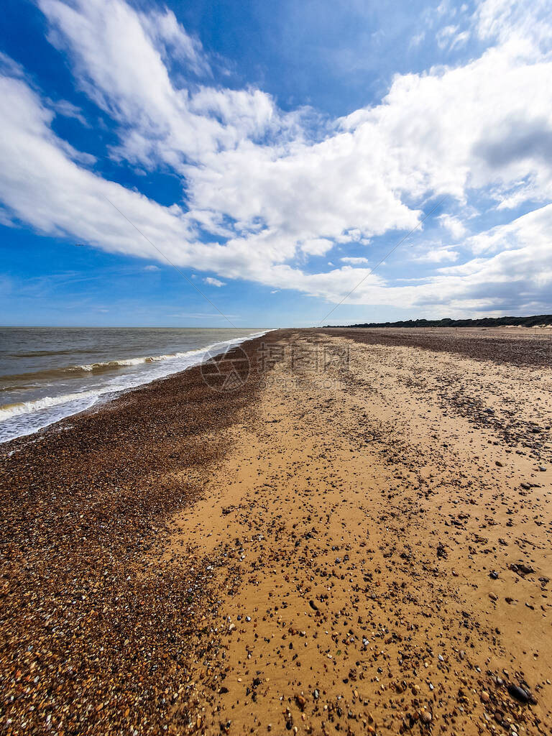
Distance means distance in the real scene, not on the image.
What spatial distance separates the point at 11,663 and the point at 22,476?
15.6ft

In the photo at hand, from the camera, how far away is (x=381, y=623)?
2.85 metres

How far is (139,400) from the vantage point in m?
12.0

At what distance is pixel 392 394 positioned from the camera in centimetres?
1017

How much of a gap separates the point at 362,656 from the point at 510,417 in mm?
7515

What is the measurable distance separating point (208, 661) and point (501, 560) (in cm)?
374

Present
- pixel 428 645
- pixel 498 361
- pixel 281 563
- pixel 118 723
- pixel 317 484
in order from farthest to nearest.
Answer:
1. pixel 498 361
2. pixel 317 484
3. pixel 281 563
4. pixel 428 645
5. pixel 118 723

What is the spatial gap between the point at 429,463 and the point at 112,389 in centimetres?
1528

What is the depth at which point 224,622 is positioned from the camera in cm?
297

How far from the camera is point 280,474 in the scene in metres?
5.78

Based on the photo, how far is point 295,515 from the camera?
453cm

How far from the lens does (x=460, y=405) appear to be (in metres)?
8.52

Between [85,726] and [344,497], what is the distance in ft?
13.0

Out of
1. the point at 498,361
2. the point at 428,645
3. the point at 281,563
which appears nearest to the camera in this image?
the point at 428,645

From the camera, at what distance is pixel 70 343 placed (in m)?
43.8

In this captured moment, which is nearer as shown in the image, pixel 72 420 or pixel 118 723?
pixel 118 723

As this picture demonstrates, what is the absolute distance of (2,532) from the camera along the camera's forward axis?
434 cm

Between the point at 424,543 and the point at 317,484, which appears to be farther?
the point at 317,484

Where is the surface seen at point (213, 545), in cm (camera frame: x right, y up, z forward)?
(-96, -273, 403)

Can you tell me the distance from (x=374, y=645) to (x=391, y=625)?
0.30 m

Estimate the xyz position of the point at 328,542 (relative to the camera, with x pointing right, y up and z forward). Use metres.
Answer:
(0.80, -2.64, 3.97)

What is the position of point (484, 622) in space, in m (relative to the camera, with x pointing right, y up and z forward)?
(2.20, -2.69, 2.77)
